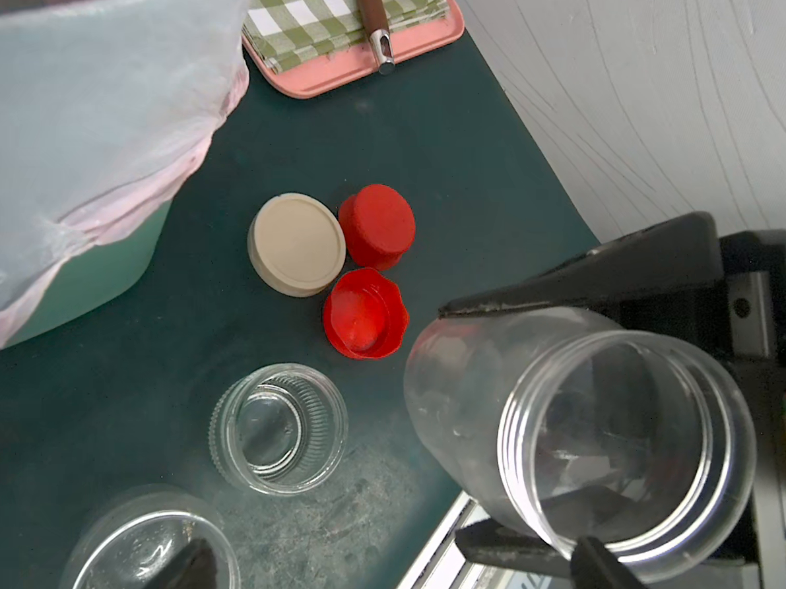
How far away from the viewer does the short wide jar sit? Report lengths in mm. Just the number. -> 335
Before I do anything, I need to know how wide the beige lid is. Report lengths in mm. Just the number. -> 78
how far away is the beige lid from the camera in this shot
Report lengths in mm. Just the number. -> 360
